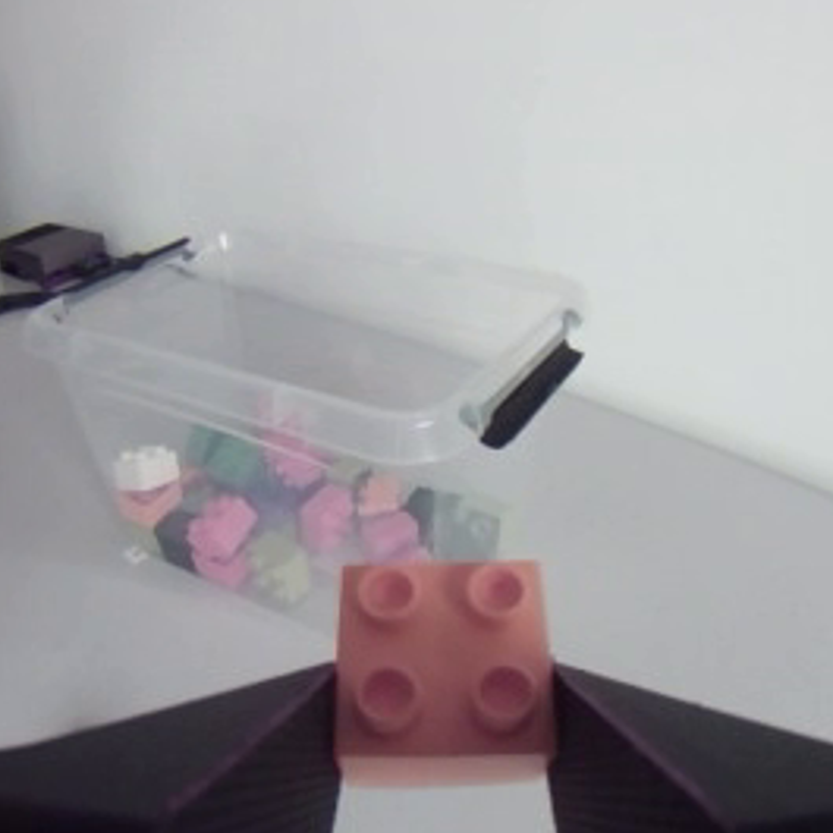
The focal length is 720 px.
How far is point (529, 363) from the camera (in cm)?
31.9
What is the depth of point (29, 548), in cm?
45.8
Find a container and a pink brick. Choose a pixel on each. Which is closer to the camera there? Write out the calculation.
Container: pixel (249, 397), depth ≈ 28.1 cm
Pink brick: pixel (444, 664), depth ≈ 10.6 cm
Comparison: 10.6 < 28.1
Answer: pink brick
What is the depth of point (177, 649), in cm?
39.2
